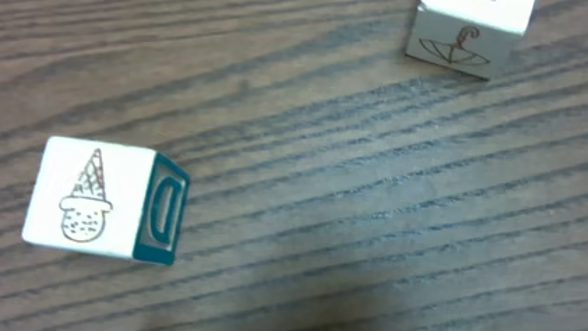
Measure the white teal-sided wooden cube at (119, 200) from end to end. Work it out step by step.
Real span ≈ 4.0 cm
Edge pixels: (36, 188), (183, 210)
Span in pixels = sqrt((183 - 36)^2 + (210 - 188)^2) = 149 px
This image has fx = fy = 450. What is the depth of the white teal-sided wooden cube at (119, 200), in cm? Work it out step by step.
Distance from the camera = focal length * real span / span in pixels = 450 * 4.0 / 149 = 12.1 cm
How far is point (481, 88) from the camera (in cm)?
15.2
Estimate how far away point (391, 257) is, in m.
0.142
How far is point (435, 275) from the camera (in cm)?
14.1
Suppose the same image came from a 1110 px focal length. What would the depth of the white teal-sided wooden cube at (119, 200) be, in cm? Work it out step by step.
Distance from the camera = focal length * real span / span in pixels = 1110 * 4.0 / 149 = 29.8 cm
